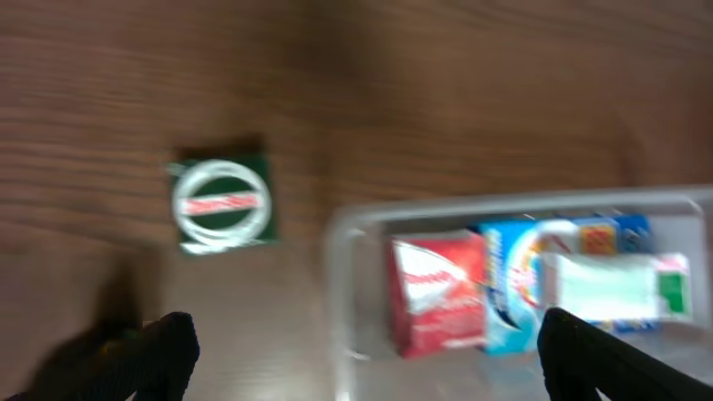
Which would be closer to the fingertips, the small green packet at (221,203) or the blue box at (524,280)?
[A] the small green packet
[B] the blue box
Answer: A
distance from camera to the red box at (437,292)?
[A] 24.4 cm
[B] 14.0 cm
[C] 42.3 cm
[D] 73.6 cm
Answer: A
For alignment with the red box at (437,292), what lateral step should the arm take?
[A] right: 5.3 cm
[B] left: 5.3 cm
Answer: A
